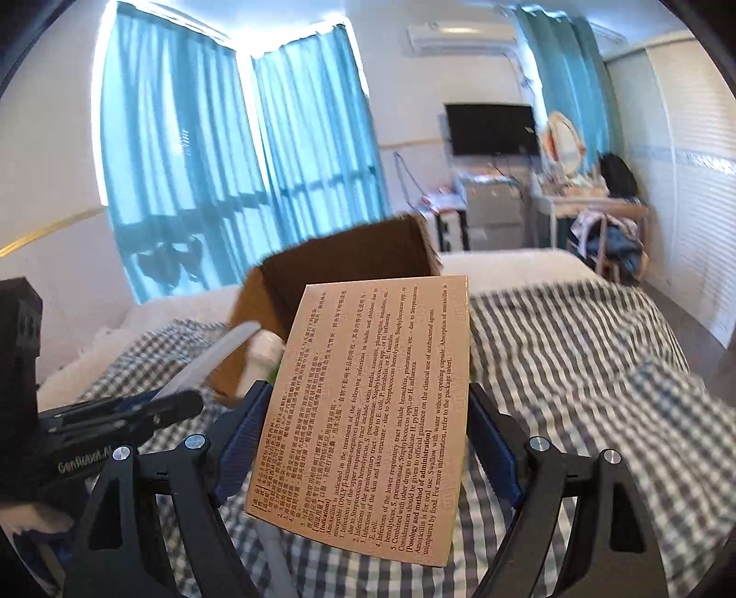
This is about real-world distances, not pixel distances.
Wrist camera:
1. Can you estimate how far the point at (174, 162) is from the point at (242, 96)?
The distance separating the point at (242, 96) and the point at (174, 162) is roughly 107.2 cm.
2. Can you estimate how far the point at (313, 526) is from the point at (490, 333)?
The distance separating the point at (490, 333) and the point at (313, 526) is roughly 35.3 cm.
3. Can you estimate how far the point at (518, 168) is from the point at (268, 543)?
The distance separating the point at (268, 543) and the point at (518, 168) is roughly 233.5 cm.
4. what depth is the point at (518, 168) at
The distance from the camera to the point at (518, 168) is 172.0 cm.
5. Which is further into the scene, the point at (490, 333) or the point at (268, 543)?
Of the point at (490, 333) and the point at (268, 543), the camera is farther from the point at (490, 333).
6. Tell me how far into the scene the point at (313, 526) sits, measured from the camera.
The range from the camera to the point at (313, 526) is 7.5 cm.
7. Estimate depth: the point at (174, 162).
The range from the camera to the point at (174, 162) is 100.1 cm.
